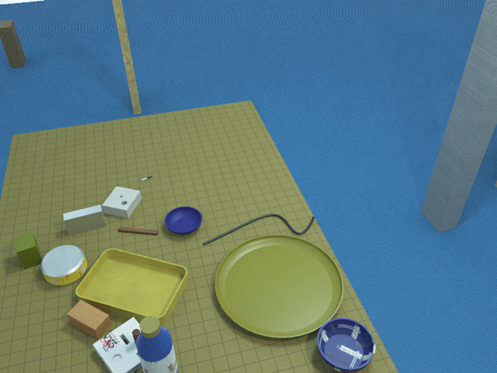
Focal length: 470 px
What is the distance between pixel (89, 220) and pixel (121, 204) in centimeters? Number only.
8

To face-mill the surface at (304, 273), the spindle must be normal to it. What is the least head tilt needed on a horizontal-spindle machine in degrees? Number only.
90

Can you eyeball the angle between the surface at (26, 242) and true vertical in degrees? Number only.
90

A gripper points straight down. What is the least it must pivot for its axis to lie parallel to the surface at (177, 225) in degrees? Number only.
89

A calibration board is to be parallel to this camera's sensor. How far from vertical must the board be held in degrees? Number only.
40

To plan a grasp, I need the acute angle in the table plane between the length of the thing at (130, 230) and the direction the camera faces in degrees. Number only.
82

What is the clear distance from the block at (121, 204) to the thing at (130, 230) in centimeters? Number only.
4

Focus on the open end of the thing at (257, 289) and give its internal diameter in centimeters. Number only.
25

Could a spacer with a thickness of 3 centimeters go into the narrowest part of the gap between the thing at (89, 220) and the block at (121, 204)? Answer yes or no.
no

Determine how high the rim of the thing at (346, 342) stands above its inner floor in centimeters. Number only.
3

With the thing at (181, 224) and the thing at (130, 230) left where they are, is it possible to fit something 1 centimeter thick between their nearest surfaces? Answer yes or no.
yes

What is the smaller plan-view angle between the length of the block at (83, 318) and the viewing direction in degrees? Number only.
60

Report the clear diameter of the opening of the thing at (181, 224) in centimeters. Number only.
8

